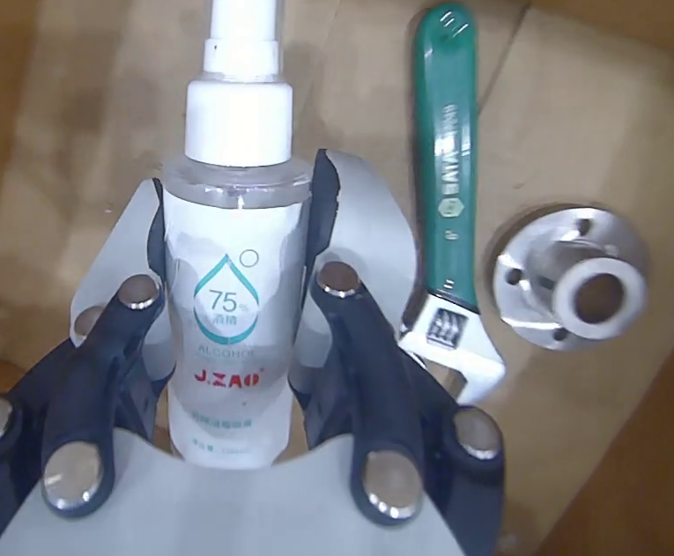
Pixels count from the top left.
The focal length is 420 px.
The spray bottle @ x=231, y=304 appears at a camera distance of 103 millimetres.
From where the picture was taken, point x=44, y=176 is about 155 millimetres away.
In the depth comparison of point x=614, y=166 and point x=196, y=367, the closer one is point x=196, y=367.
The real-world distance between point x=23, y=401 and the spray bottle @ x=231, y=304 is approximately 47 millimetres.
Taking depth into account, point x=44, y=176 and point x=77, y=366 are 129 millimetres apart.
